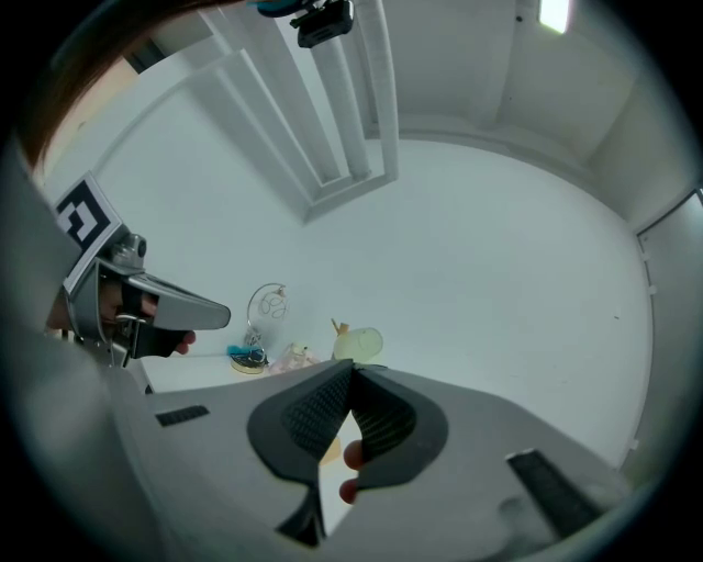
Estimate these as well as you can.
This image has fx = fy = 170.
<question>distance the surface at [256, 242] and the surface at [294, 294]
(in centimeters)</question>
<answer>34.2 cm.</answer>
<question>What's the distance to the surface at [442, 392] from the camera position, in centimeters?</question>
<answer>6.1 cm.</answer>
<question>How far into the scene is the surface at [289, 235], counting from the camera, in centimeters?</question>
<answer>92.5 cm.</answer>
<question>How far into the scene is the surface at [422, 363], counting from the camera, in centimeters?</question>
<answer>63.0 cm.</answer>
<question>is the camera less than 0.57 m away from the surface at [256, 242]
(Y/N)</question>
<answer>N.</answer>
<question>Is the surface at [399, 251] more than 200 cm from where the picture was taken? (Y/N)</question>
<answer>N.</answer>
